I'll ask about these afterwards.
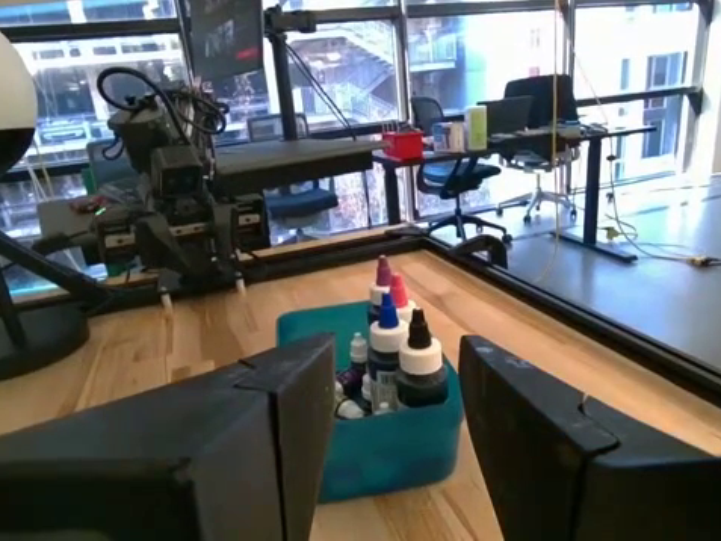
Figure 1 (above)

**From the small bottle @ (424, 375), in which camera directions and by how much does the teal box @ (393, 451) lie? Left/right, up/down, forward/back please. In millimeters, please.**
left: 19 mm / down: 48 mm / forward: 1 mm

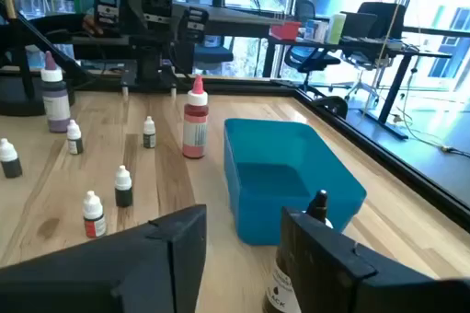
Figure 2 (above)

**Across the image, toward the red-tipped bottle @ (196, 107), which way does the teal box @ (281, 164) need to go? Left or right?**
left

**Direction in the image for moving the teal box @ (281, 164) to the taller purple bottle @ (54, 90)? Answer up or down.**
up

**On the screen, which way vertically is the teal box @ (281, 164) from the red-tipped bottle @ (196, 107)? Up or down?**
down

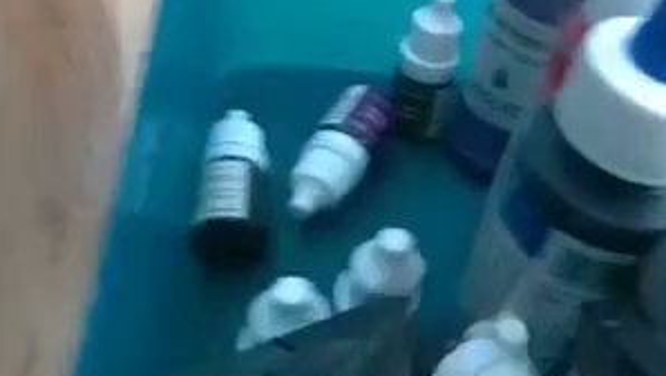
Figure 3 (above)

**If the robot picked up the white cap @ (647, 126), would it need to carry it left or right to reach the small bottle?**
left

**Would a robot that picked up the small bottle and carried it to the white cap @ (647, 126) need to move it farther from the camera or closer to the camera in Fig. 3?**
closer

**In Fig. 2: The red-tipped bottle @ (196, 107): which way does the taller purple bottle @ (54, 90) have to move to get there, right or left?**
right

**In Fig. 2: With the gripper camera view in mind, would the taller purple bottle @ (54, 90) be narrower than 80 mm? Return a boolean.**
true

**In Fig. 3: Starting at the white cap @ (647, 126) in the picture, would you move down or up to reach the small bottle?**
down

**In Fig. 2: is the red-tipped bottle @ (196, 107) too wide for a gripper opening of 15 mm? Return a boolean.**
true

